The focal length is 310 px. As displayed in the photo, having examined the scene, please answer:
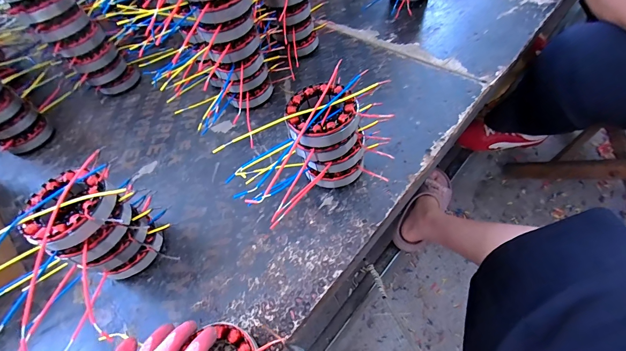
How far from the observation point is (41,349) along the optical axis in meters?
0.354

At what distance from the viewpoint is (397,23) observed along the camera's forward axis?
25.60 inches

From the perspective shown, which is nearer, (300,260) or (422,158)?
(300,260)

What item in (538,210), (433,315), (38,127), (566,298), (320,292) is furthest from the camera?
(538,210)

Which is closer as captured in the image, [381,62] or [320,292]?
[320,292]

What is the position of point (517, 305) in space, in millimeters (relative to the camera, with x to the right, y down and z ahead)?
(298, 189, 444)

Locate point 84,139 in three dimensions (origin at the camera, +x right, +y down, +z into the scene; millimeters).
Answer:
(-434, -69, 579)

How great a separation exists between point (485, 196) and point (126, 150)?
38.89 inches

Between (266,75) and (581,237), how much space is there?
20.89 inches

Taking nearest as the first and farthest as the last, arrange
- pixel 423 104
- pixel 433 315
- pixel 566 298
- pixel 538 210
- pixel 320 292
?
pixel 320 292 → pixel 566 298 → pixel 423 104 → pixel 433 315 → pixel 538 210

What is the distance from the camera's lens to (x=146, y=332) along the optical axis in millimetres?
354

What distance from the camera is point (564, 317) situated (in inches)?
15.60

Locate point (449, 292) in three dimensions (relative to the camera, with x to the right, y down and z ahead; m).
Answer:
(0.376, 0.322, 0.839)

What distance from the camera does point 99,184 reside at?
321 millimetres

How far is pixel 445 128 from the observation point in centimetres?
47.2

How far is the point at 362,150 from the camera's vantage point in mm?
400

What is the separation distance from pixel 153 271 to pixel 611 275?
575 millimetres

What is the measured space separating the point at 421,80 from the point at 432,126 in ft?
0.372

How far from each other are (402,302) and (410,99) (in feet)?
1.915

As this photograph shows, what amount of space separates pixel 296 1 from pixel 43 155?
537mm

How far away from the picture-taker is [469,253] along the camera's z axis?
581mm

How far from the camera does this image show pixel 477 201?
962mm

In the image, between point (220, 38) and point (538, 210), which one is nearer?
point (220, 38)
